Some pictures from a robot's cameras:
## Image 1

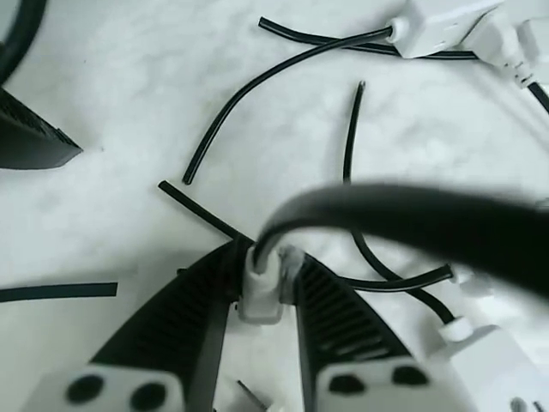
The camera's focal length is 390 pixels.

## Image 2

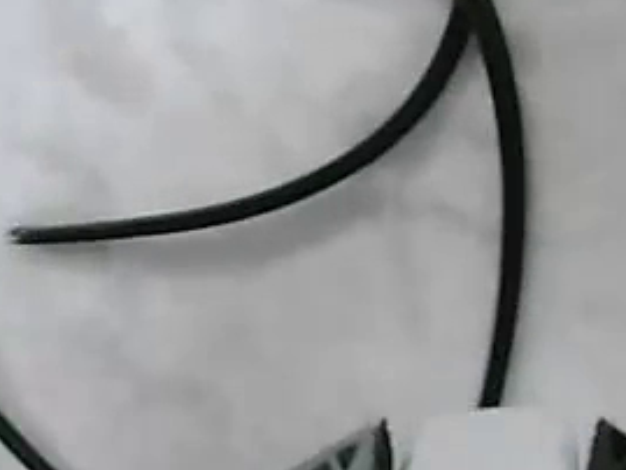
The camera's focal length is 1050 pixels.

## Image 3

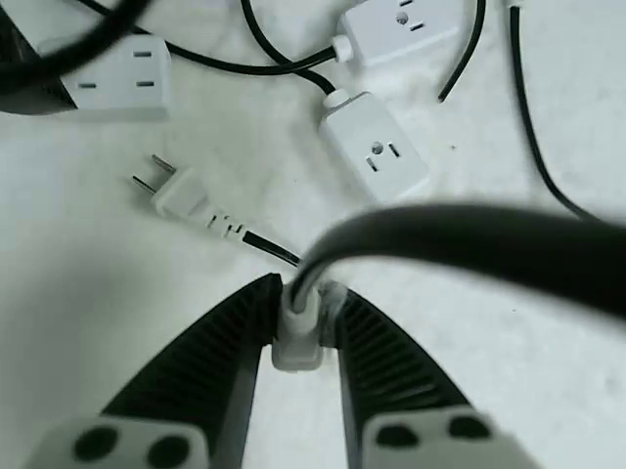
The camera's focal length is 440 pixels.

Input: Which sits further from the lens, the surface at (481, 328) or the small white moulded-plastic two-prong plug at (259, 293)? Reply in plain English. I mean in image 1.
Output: Comparing the surface at (481, 328) and the small white moulded-plastic two-prong plug at (259, 293), the more distant object is the surface at (481, 328).
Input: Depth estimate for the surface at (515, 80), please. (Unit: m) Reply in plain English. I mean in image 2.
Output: From the look of it, the surface at (515, 80) is 0.162 m from the camera.
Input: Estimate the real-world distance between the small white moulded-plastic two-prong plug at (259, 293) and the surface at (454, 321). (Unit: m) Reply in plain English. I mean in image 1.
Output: As the crow flies, the small white moulded-plastic two-prong plug at (259, 293) to the surface at (454, 321) is 0.077 m.
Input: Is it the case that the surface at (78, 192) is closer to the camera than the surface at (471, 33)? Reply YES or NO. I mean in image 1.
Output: YES.
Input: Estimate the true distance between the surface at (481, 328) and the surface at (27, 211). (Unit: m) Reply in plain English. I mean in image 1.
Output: The surface at (481, 328) and the surface at (27, 211) sit about 0.187 m from each other.
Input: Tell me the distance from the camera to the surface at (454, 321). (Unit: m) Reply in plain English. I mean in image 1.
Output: Seen from the camera, the surface at (454, 321) lies at a depth of 0.145 m.
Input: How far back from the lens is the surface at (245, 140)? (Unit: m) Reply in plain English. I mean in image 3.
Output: The distance between the camera and the surface at (245, 140) comes out to 0.200 m.
